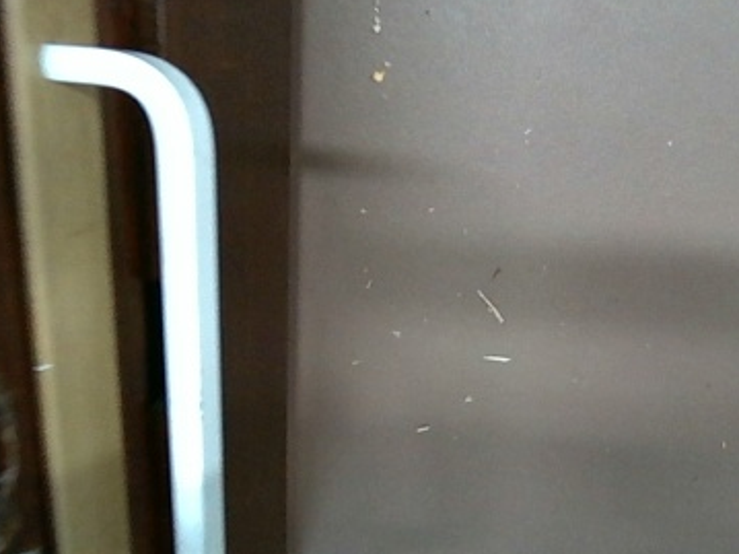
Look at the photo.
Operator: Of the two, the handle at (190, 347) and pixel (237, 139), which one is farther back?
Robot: Pixel (237, 139) sits farther back.
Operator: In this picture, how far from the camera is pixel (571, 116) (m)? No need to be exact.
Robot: That's 0.30 metres.
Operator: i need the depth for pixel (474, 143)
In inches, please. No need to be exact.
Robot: I'd estimate 12 inches.
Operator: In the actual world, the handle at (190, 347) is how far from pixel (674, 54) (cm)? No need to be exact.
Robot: They're about 21 centimetres apart.
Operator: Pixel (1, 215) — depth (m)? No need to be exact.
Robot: Depth: 0.17 metres.
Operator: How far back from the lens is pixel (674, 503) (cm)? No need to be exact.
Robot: I'd say 33 centimetres.
